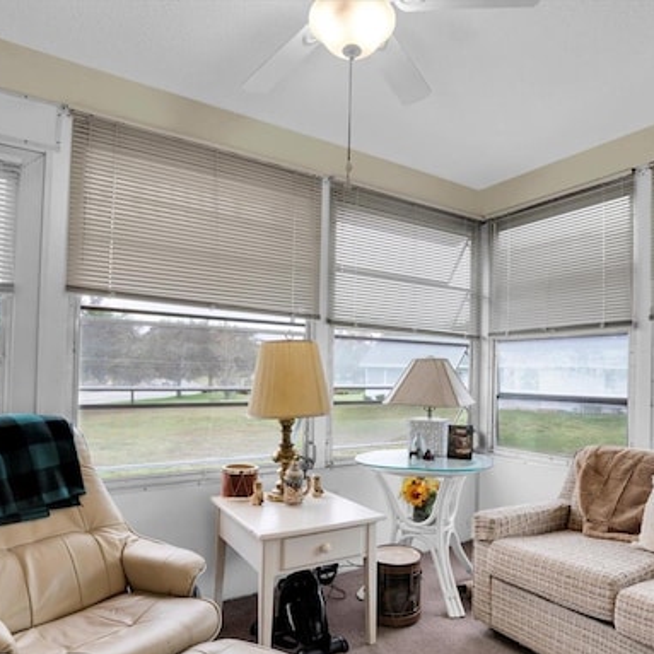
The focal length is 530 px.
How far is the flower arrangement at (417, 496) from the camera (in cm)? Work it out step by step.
Edge pixels: (420, 476), (420, 522)
Actual size ≈ 25.7 cm
Size in pixels = 522 - 476 = 46 px
Distance = focal length · actual size / size in pixels = 530 · 25.7 / 46 = 296.1 cm
